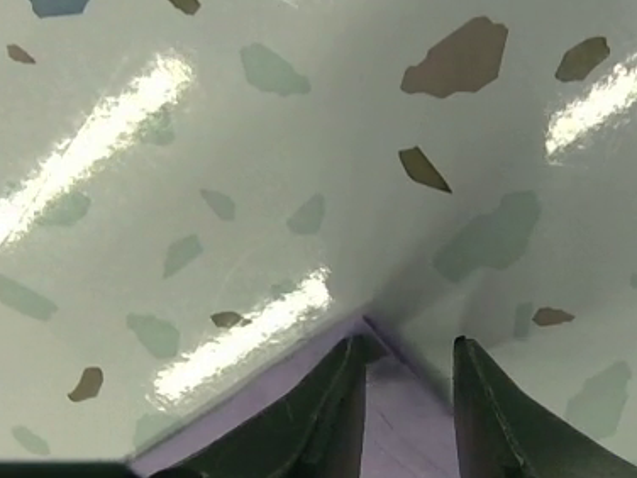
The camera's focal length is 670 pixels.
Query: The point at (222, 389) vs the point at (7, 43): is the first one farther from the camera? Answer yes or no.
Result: Yes
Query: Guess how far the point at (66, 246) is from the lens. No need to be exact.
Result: Approximately 15 centimeters
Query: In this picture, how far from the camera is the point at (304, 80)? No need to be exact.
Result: Approximately 13 centimeters
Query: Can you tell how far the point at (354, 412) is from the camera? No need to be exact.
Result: Approximately 12 centimeters
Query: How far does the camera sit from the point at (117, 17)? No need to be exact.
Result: Approximately 13 centimeters
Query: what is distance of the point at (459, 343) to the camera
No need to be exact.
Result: Approximately 14 centimeters
